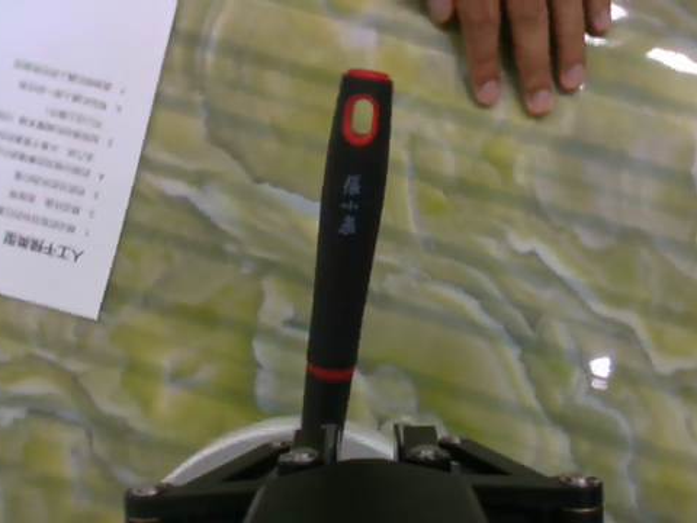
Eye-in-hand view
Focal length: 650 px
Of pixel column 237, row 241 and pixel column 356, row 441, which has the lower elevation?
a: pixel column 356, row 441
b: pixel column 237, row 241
b
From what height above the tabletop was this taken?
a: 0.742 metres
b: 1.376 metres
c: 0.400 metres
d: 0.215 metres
c
